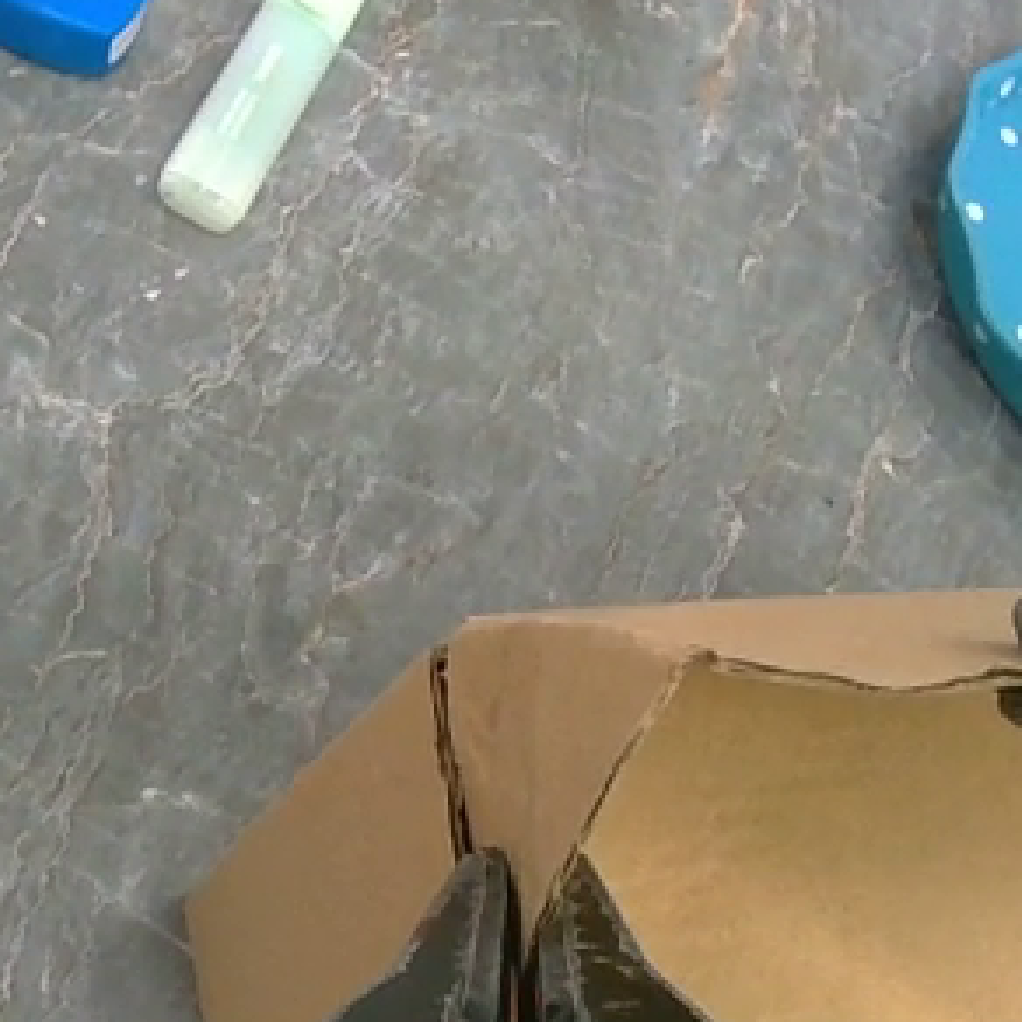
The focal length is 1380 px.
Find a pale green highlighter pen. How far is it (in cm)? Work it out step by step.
Position in the image: (232, 141)
Edge pixels: (238, 44), (317, 89)
Size in pixels = √((317 − 238)² + (89 − 44)²) = 91 px
Actual size ≈ 2.4 cm
Depth = focal length × actual size ÷ size in pixels = 1380 × 2.4 ÷ 91 = 36.4 cm
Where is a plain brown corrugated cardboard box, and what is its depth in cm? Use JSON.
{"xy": [911, 894], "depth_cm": 18.3}
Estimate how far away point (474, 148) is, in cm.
41.2
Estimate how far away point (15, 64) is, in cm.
36.1
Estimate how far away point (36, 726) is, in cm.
31.6
